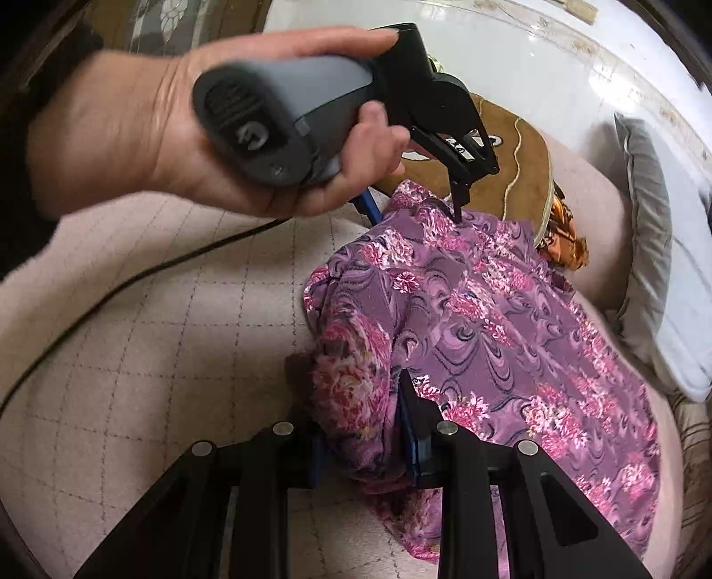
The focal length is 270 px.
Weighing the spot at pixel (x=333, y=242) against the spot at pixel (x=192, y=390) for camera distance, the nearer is the spot at pixel (x=192, y=390).
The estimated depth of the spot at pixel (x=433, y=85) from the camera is 10.1 cm.
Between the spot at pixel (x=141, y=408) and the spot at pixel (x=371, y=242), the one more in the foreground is the spot at pixel (x=141, y=408).
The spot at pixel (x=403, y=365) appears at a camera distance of 11.1 cm.
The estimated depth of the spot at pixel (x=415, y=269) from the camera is 14.6 cm.
